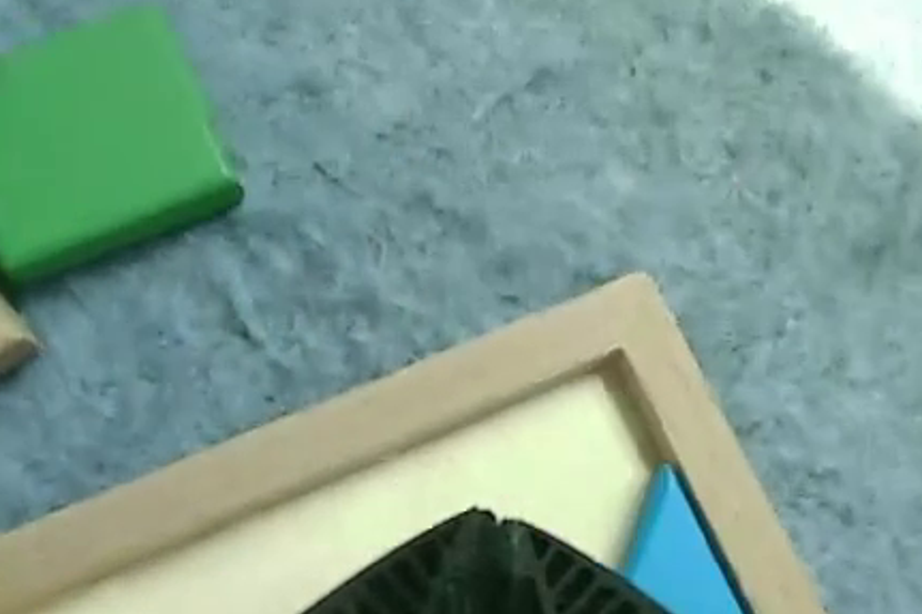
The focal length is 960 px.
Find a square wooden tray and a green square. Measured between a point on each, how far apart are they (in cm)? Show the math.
Square wooden tray: at (129, 597), depth ≈ 13.3 cm
Green square: at (86, 148), depth ≈ 14.3 cm
Difference across the image ≈ 6.5 cm
Depth difference = 14.3 − 13.3 = 1.0 cm
Distance = √(difference across the image² + depth difference²) = √(6.5² + 1.0²) = 6.6 cm
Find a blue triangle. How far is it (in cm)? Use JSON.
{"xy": [670, 561], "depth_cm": 14.2}
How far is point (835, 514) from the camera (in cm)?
14.9
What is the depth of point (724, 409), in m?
0.15
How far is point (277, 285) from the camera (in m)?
0.15
